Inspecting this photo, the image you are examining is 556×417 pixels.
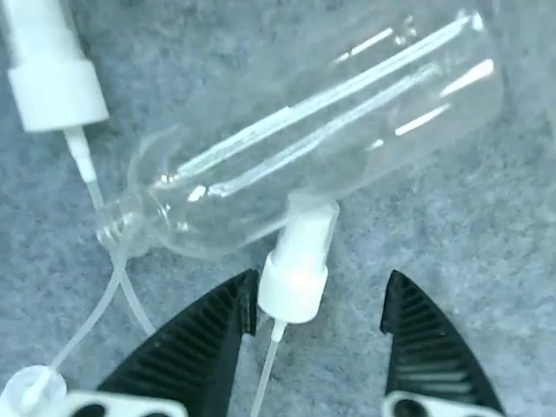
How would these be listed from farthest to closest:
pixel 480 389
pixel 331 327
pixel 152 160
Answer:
pixel 331 327, pixel 152 160, pixel 480 389

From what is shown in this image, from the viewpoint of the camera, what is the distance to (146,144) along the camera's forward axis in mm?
132

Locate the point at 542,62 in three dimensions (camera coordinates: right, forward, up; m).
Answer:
(0.077, 0.118, 0.044)

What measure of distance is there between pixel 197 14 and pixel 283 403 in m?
0.160

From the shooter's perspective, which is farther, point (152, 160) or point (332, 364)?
point (332, 364)

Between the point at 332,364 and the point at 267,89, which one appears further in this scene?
the point at 332,364

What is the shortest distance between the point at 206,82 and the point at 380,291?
99mm

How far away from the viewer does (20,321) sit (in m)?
0.164

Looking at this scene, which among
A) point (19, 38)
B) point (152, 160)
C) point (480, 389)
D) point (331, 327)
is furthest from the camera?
point (331, 327)

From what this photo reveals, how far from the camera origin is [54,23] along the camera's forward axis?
0.103m

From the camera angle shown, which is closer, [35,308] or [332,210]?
[332,210]

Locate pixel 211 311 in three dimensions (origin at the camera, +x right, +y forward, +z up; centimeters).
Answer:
(-2.1, 10.7, -2.8)

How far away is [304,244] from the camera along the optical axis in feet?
0.419

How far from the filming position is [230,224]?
0.469 feet

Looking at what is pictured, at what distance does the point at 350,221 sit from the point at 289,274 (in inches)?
1.20

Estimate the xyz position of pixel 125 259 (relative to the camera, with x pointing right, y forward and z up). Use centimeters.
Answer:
(-6.2, 15.0, -1.9)

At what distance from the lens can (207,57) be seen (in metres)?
0.121

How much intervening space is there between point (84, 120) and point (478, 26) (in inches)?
4.60

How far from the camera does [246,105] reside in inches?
4.96

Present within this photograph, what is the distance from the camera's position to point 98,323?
163 millimetres

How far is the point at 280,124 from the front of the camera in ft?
0.420

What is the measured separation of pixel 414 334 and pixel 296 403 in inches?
4.02
